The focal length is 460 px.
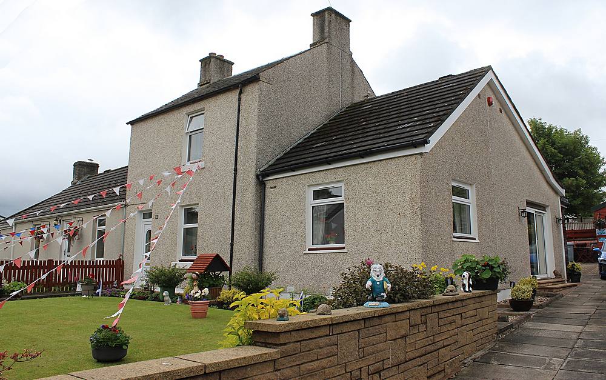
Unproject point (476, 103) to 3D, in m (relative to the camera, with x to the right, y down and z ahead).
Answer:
(4.32, -2.15, 11.38)

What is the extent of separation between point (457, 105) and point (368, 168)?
261 centimetres

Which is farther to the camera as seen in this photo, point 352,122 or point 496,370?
point 352,122

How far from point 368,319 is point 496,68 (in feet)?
37.2

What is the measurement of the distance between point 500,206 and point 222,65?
39.0 ft

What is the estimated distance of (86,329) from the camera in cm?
767

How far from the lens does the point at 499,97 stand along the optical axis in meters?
12.7

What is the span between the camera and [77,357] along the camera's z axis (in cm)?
557

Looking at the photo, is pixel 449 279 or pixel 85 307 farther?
pixel 85 307

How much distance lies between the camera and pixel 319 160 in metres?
10.6

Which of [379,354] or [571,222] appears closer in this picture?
[379,354]

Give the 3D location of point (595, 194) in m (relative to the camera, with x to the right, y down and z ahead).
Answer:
(22.40, 0.37, 34.94)

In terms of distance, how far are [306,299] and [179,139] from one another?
8.12 m

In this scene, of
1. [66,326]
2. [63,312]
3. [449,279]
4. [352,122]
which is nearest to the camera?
[449,279]

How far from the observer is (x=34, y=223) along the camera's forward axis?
75.8 feet

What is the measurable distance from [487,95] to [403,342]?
29.9 ft

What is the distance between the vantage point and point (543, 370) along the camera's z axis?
5758mm

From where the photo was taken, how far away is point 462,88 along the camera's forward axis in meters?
11.2

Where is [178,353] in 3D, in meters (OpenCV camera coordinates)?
(-1.59, 2.08, 5.81)

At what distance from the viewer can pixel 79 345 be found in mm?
6348

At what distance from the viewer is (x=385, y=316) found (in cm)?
476

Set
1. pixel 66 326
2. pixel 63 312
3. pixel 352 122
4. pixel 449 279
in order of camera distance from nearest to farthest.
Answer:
pixel 449 279, pixel 66 326, pixel 63 312, pixel 352 122

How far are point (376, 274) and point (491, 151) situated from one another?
27.2 feet
